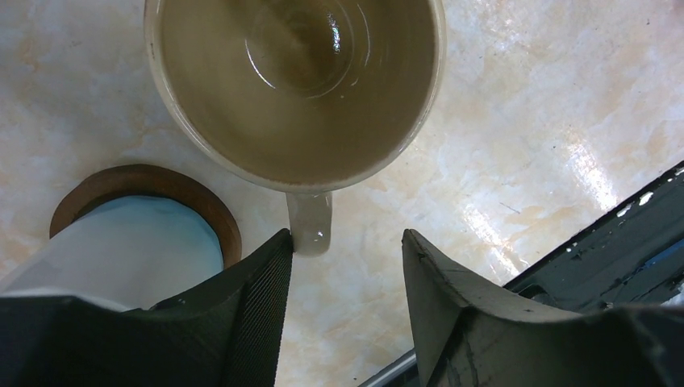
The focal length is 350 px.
- forward gap from the jaw tips along the approach axis to the beige cup: 7.8 centimetres
- the beige cup L/R of the jaws: left
- distance from fingertips to the brown coaster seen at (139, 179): 13.1 centimetres
